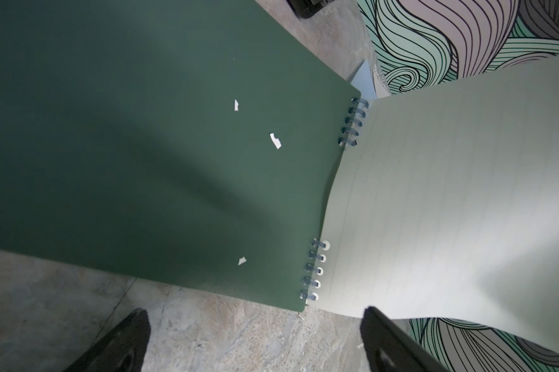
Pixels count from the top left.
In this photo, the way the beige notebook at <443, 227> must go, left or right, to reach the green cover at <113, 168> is left.
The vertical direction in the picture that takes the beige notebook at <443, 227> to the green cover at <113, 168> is up.
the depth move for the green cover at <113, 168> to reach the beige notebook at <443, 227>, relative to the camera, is farther
